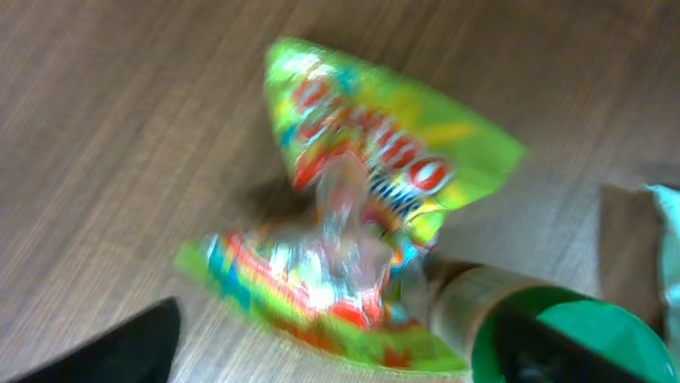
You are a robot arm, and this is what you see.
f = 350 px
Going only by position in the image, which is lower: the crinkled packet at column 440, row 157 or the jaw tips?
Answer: the jaw tips
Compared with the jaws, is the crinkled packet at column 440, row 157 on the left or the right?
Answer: right
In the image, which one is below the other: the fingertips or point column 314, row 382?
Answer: point column 314, row 382
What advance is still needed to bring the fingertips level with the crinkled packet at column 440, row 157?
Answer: about 10.9 centimetres
